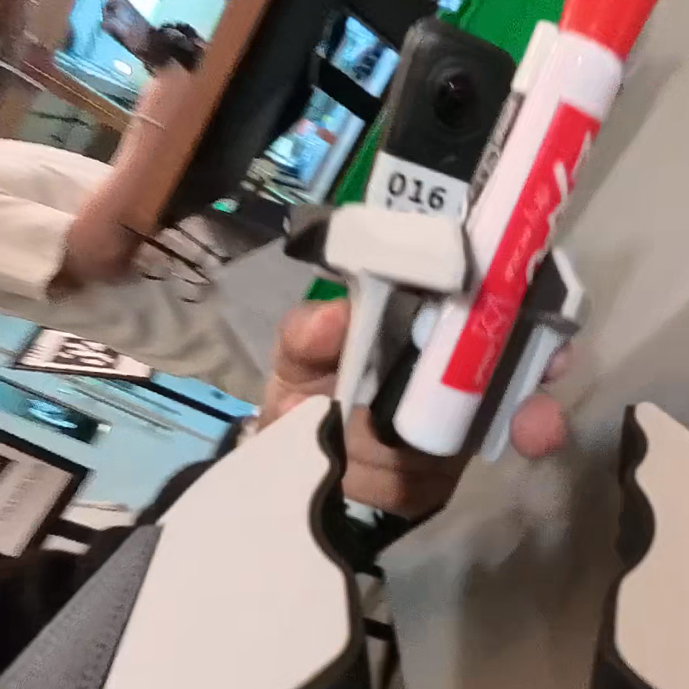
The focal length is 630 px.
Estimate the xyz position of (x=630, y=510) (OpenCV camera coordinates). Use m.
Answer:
(0.047, 0.027, 0.093)

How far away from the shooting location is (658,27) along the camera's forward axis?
39.9 cm

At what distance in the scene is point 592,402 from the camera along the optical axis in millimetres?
255

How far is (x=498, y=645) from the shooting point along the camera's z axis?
0.229 meters

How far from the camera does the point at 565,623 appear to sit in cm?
20.0

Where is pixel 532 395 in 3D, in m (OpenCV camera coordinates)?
(0.051, 0.014, 0.159)

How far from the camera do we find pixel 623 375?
24.3cm

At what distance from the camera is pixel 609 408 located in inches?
9.47

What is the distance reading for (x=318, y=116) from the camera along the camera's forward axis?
5.178m

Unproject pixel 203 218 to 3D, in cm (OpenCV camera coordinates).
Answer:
(-21.7, -20.1, 122.2)

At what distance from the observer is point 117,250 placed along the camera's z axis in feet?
2.983

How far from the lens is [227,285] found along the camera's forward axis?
0.852m
